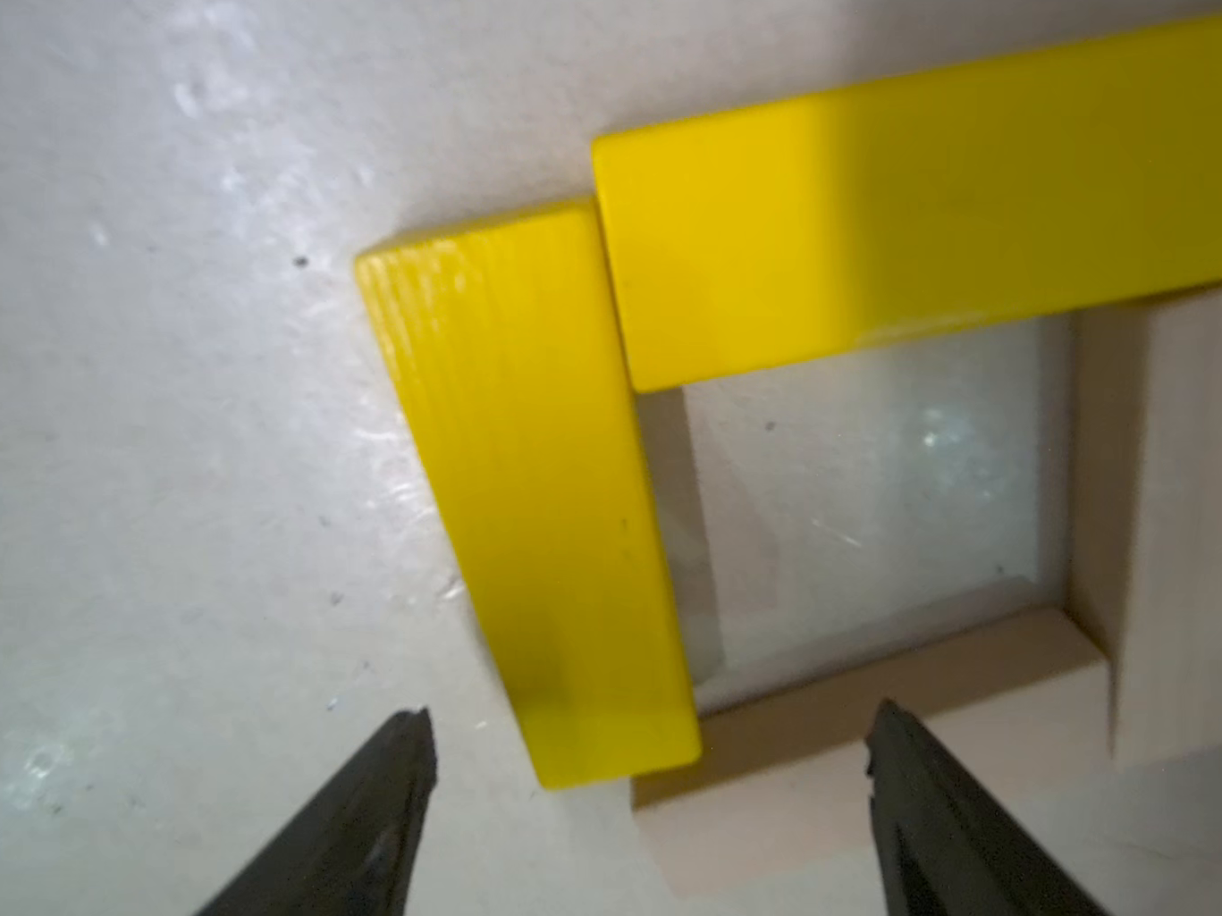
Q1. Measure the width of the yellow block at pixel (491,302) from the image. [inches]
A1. About 1.2in

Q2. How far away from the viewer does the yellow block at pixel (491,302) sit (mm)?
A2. About 76mm

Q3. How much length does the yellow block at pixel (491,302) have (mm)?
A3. About 90mm

